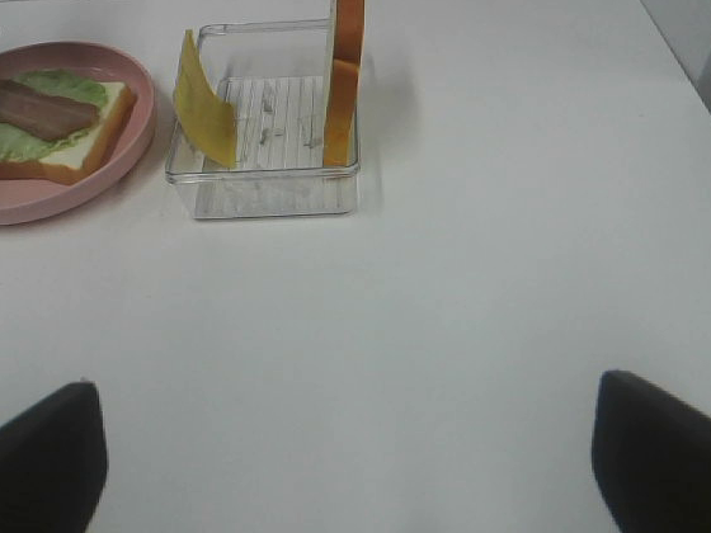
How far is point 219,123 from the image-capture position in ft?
1.67

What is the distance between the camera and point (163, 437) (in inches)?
14.10

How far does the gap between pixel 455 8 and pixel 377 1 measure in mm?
78

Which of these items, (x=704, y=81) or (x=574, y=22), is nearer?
(x=704, y=81)

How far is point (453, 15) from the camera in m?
0.61

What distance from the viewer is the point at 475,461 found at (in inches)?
13.43

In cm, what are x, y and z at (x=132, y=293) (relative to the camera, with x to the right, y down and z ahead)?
(-14.9, 1.8, 42.3)

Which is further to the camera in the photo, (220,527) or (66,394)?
(220,527)

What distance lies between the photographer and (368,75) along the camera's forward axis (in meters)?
0.56

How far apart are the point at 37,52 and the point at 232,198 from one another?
0.27 metres

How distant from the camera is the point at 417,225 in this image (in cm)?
45.0

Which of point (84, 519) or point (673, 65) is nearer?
point (84, 519)

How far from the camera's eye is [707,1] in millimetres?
492

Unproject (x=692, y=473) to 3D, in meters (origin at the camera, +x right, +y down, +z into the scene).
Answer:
(0.048, 0.030, 0.093)

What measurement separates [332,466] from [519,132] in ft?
0.99

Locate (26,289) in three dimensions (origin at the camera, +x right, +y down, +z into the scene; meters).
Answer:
(-0.223, 0.016, 0.430)

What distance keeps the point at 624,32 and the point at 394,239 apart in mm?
320

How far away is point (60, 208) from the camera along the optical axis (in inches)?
18.00

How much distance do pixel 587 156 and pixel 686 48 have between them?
151 millimetres

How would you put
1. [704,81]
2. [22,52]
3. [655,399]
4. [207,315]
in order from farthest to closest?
[22,52], [704,81], [207,315], [655,399]

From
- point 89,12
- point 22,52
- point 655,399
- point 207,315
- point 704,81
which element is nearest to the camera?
point 655,399

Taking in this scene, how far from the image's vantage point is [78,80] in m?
0.53

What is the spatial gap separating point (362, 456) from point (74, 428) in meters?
0.26
